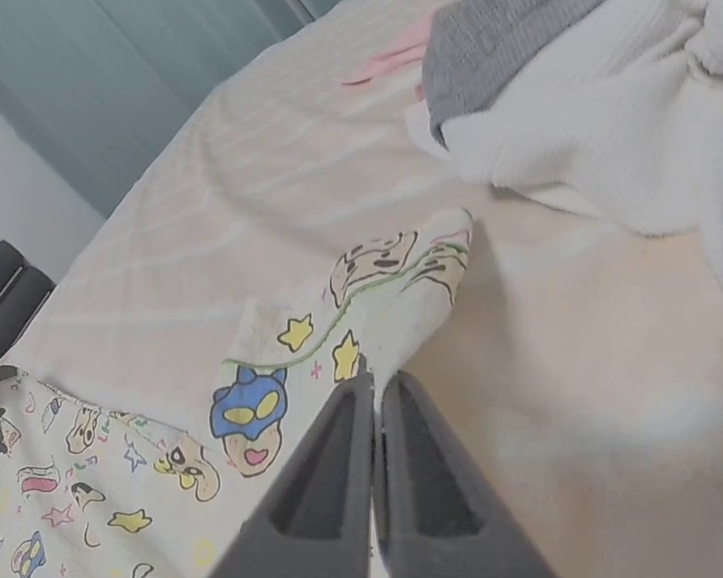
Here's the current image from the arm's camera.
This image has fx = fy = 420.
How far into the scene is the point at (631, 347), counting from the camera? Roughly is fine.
It's roughly 12 cm from the lens.
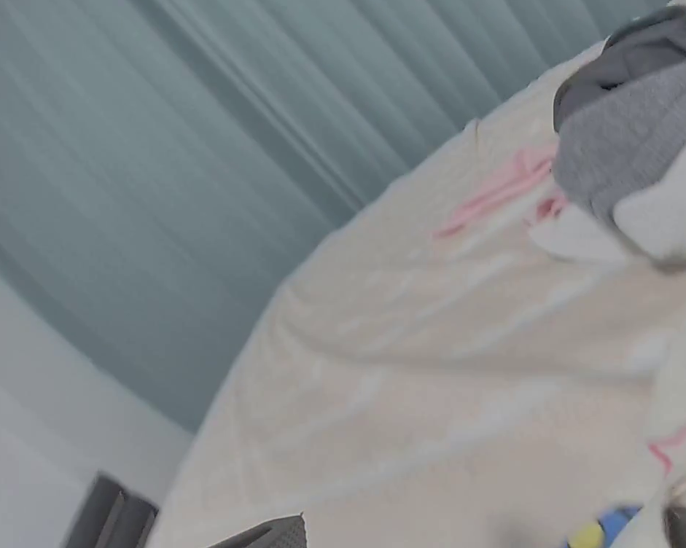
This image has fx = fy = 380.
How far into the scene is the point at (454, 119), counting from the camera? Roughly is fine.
It's roughly 114 cm from the lens.
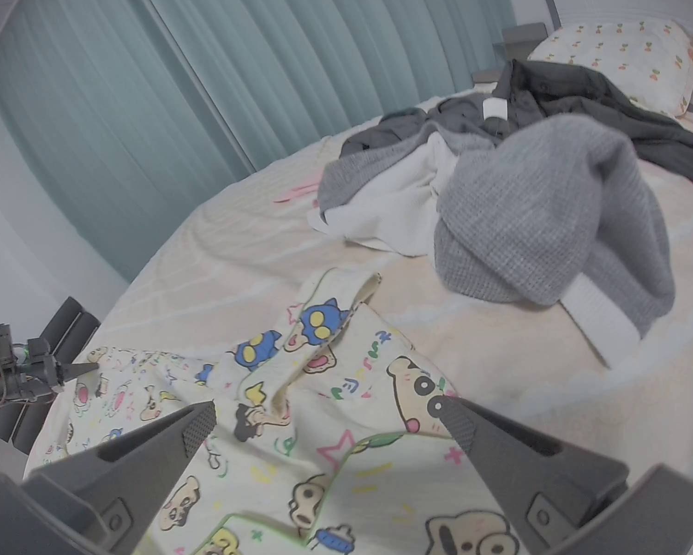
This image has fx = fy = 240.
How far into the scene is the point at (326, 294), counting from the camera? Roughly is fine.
It's roughly 19 cm from the lens.
